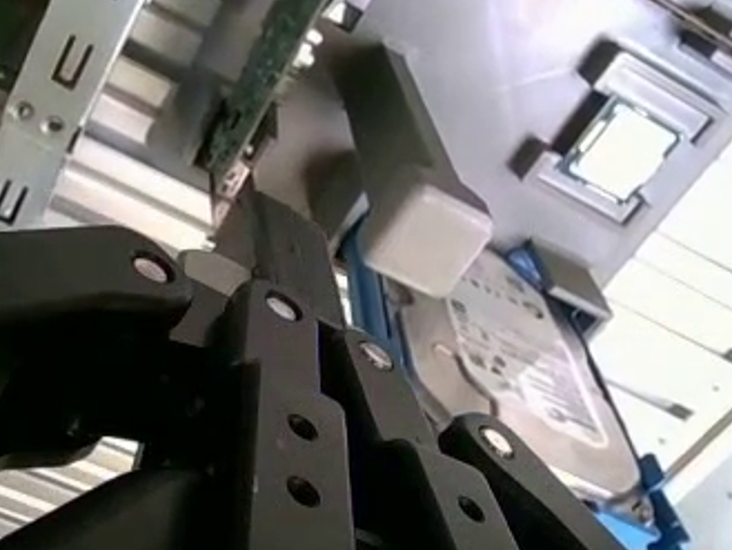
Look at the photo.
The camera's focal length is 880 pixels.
- From the camera, how far is the spot at (670, 201)? Measure in millimetres. Answer in a sentence.
- It's roughly 402 millimetres from the lens.
- From the camera, how far is the spot at (83, 528)? Measure in millimetres. Answer in a sentence.
- It's roughly 72 millimetres from the lens.
- From the camera, how far is the spot at (539, 357)? Measure in millimetres. Answer in a sentence.
- It's roughly 339 millimetres from the lens.
